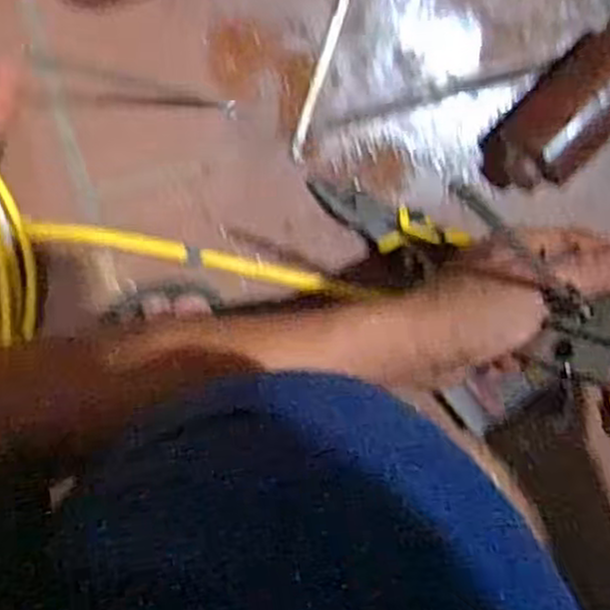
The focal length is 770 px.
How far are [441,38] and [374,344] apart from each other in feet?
0.838

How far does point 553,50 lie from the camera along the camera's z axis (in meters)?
0.542

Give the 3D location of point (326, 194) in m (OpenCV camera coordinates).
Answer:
(0.015, -0.080, 0.544)

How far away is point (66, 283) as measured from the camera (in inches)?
21.19

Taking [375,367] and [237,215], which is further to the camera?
[237,215]

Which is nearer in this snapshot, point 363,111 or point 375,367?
point 375,367

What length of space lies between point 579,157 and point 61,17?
0.370 metres

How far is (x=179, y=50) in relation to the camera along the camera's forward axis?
523 millimetres

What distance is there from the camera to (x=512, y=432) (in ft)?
1.869

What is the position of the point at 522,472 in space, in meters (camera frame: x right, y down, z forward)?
(0.157, 0.120, 0.581)

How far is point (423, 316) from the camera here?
15.34 inches

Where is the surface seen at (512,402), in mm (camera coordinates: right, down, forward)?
(146, 67, 559)

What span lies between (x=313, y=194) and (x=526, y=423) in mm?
223

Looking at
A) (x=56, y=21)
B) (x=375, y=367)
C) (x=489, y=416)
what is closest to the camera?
(x=375, y=367)

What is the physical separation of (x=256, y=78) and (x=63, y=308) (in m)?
0.212

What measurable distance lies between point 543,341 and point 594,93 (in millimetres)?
205

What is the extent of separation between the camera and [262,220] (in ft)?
1.799

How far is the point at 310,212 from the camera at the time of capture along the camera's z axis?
54.6cm

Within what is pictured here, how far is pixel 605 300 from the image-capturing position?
0.381 m

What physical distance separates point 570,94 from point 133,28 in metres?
0.306

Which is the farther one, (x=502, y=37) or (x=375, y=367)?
(x=502, y=37)

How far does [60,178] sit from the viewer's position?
1.779ft

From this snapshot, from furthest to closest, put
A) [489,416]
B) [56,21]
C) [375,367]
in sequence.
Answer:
[489,416] > [56,21] > [375,367]
